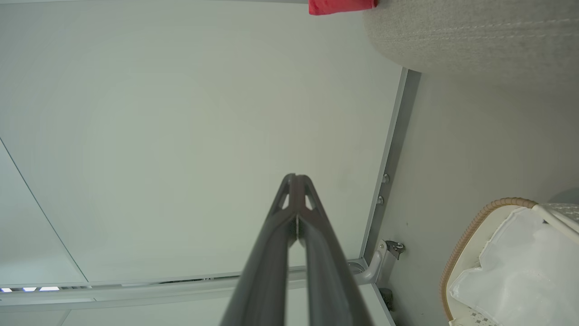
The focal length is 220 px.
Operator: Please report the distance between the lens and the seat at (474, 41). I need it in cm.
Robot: 16.7 centimetres
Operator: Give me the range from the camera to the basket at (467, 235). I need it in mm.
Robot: 383 millimetres
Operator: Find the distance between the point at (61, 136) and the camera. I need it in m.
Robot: 0.615 metres
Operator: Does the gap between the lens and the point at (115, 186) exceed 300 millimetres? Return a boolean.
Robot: true
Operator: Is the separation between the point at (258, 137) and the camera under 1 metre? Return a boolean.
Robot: true
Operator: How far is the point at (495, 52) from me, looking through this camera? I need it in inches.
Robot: 6.2 inches
